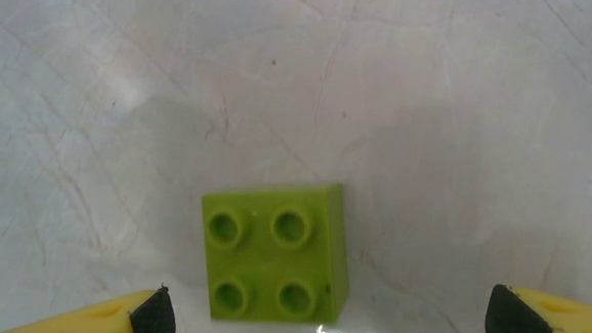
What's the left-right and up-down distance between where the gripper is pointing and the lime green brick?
Left: 13 millimetres and up: 14 millimetres.
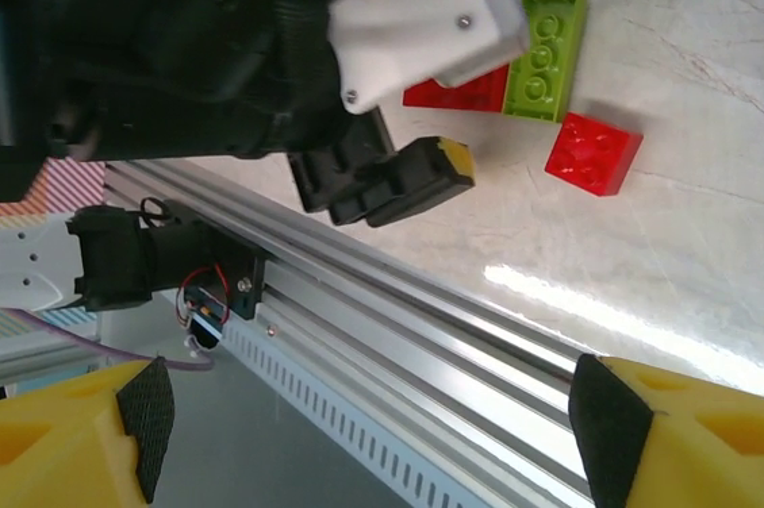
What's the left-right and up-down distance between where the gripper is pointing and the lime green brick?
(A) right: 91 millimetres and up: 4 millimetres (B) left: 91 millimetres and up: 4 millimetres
A
